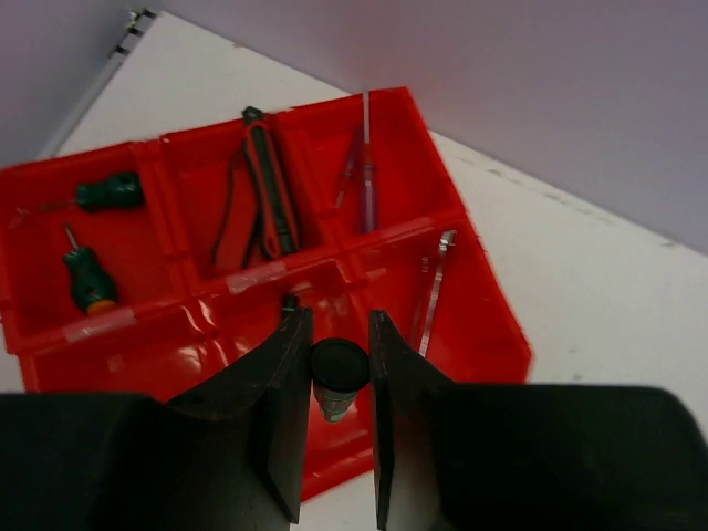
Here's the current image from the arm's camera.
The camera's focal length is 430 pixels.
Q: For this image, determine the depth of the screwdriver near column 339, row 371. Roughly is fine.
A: Estimated at 12 centimetres.
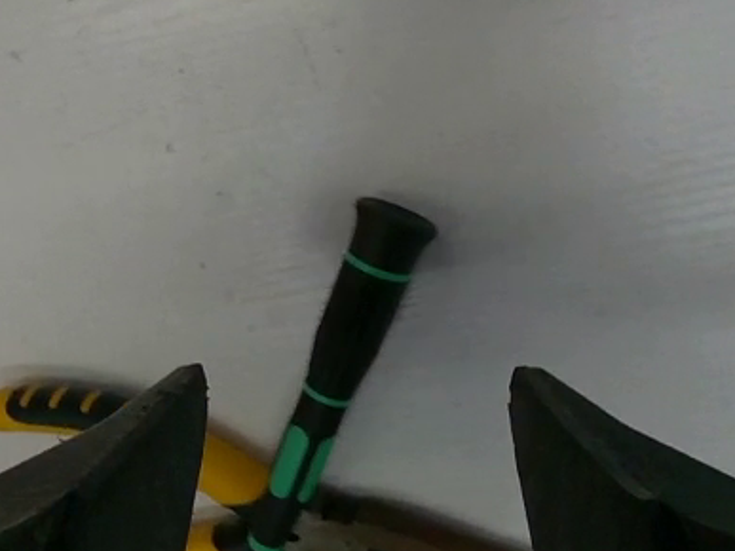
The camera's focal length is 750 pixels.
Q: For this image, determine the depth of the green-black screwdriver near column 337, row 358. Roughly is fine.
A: Estimated at 18 centimetres.
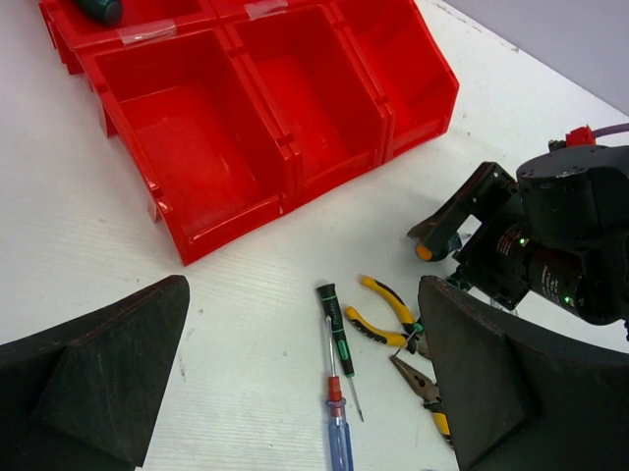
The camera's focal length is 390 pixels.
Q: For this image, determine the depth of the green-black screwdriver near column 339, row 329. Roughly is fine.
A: Estimated at 39 centimetres.
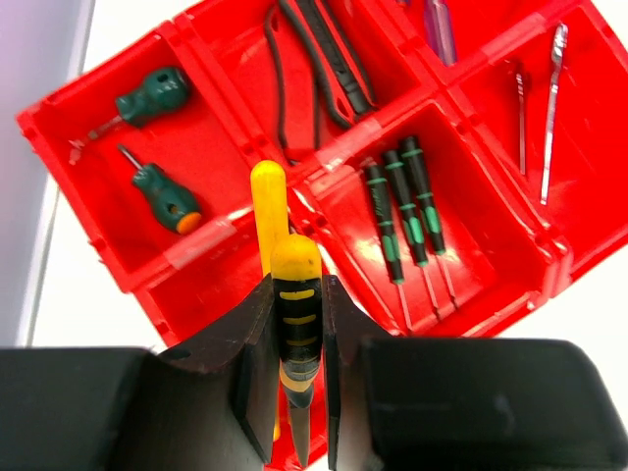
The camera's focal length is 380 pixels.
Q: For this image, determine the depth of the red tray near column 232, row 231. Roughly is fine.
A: Estimated at 24 centimetres.
